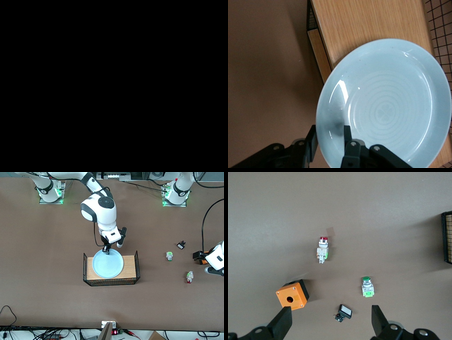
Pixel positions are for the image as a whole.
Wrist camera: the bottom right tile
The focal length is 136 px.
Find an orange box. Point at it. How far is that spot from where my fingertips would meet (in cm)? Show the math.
Where the fingertips would meet: at (332, 308), depth ≈ 16.4 cm
Orange box: at (292, 294), depth ≈ 42.9 cm
Ahead = object depth - fingertip depth = 42.9 - 16.4 = 26.5 cm
Right of the fingertips ≈ -14.4 cm
Down from the fingertips ≈ 5.6 cm
Total distance = √(ahead² + right² + down²) = √(26.5² + (-14.4)² + 5.6²) = 30.7 cm
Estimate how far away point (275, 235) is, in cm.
45.4
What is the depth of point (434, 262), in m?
0.443
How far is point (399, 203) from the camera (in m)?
0.409
